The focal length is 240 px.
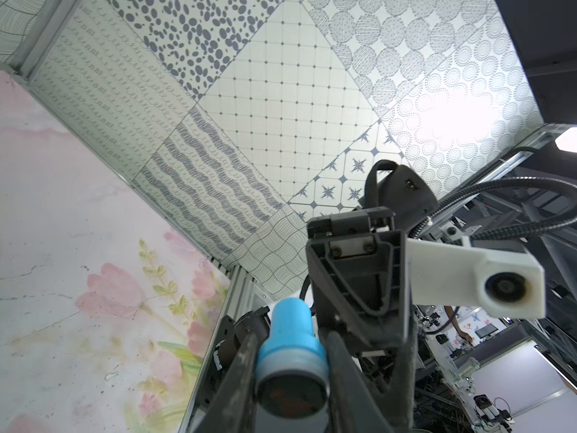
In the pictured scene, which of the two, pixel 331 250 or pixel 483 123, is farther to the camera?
pixel 483 123

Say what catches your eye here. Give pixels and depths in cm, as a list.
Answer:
- stamp (292,349): 8.6 cm

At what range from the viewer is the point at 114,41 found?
0.60 metres

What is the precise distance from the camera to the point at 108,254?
483 millimetres

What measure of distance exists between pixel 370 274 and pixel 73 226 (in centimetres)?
55.0

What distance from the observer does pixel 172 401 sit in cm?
41.6

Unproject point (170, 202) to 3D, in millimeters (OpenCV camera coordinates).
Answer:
(-360, -41, 751)

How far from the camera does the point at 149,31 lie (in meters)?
0.59

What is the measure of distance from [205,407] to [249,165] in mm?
526

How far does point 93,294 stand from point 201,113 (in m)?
0.46

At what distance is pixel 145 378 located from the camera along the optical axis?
403 millimetres

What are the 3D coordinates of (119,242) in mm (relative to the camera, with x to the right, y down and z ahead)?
(-355, 50, 518)

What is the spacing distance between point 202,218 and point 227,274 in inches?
7.20

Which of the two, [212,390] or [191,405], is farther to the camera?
[212,390]

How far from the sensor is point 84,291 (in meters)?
0.41

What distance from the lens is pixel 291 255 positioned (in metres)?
0.81

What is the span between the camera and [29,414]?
11.39 inches

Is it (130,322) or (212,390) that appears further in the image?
(212,390)
